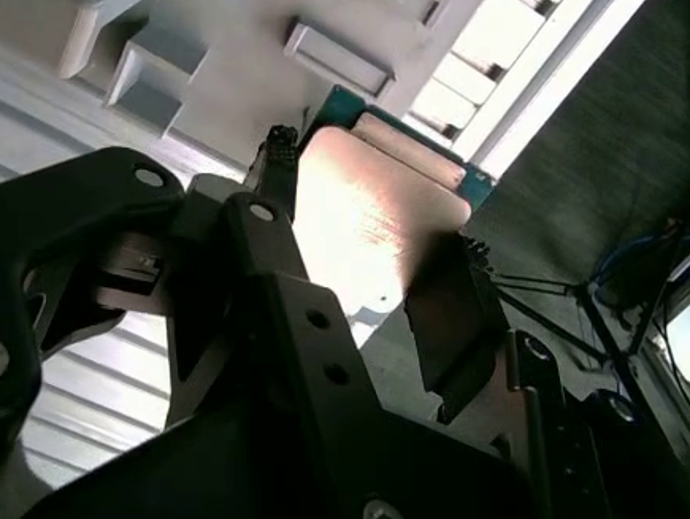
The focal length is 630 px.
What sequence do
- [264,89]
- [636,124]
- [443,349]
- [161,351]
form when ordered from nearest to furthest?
1. [443,349]
2. [264,89]
3. [161,351]
4. [636,124]

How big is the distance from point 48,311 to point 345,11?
265mm

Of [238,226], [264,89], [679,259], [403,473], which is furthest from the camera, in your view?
[679,259]

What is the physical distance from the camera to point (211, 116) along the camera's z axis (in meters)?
0.346

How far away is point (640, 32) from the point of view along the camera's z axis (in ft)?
3.729

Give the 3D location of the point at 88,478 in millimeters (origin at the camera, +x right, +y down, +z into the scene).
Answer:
(-25, 22, 61)

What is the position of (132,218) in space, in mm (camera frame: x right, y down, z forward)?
(-33, -6, 95)

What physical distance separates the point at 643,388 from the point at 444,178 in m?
1.062

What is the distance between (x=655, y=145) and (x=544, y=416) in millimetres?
1319

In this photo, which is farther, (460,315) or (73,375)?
(73,375)

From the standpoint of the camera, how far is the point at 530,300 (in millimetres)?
1345

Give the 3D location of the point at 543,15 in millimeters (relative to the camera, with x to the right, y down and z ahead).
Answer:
(102, -126, 326)

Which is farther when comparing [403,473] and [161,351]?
[161,351]

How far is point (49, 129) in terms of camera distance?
35.6cm

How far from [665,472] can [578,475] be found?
2.4cm

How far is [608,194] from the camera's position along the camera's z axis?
51.74 inches

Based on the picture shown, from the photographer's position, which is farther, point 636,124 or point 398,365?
point 398,365

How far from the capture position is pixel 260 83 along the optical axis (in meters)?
0.336

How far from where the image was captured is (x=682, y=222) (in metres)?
1.271

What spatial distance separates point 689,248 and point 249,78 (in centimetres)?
104.0

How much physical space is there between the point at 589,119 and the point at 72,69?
1.191m

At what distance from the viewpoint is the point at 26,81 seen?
0.341 m

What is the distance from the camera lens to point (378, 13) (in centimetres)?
31.5
